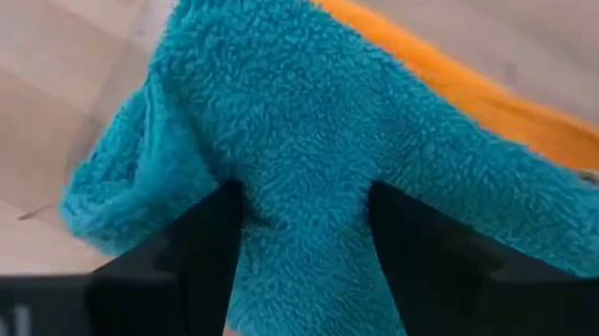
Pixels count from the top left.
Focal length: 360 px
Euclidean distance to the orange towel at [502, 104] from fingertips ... 8 cm
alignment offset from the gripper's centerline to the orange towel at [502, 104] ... 7 cm right, 2 cm up
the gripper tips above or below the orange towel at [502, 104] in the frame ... below
